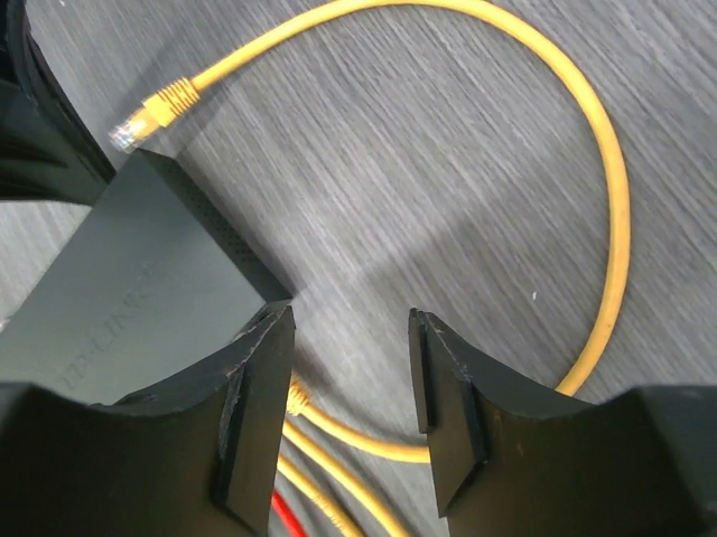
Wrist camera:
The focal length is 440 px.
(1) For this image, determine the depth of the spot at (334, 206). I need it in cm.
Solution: 19.5 cm
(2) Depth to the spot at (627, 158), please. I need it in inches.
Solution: 6.0 in
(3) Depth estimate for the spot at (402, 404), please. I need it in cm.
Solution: 19.0 cm
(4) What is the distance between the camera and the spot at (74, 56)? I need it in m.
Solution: 0.249 m
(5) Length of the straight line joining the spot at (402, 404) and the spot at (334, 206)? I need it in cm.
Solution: 9.2 cm
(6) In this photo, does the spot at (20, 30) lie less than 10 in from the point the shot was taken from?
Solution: yep
